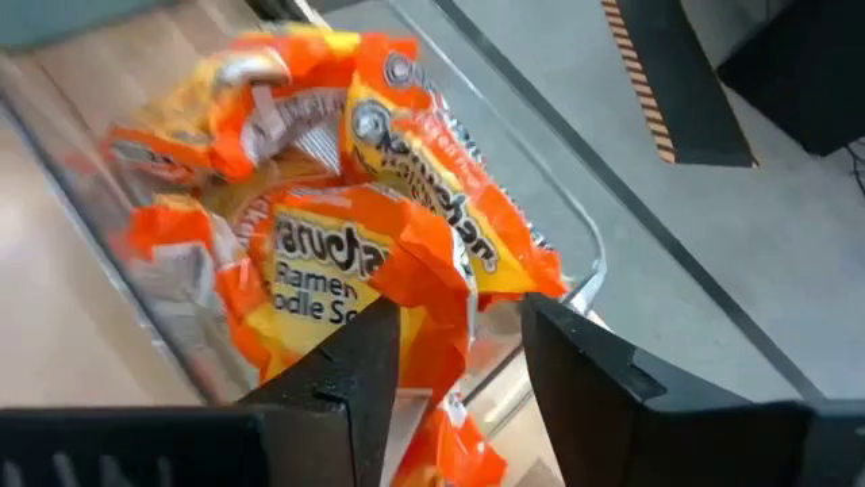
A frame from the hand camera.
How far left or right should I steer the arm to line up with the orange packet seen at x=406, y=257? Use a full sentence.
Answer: Lining my fingers up with the orange packet seen at x=406, y=257 takes a sideways move of 0.016 m left.
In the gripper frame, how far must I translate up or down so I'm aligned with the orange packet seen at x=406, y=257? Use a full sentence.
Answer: The gripper's vertical error to the orange packet seen at x=406, y=257, expressed in its own frame, is 0.017 m up.
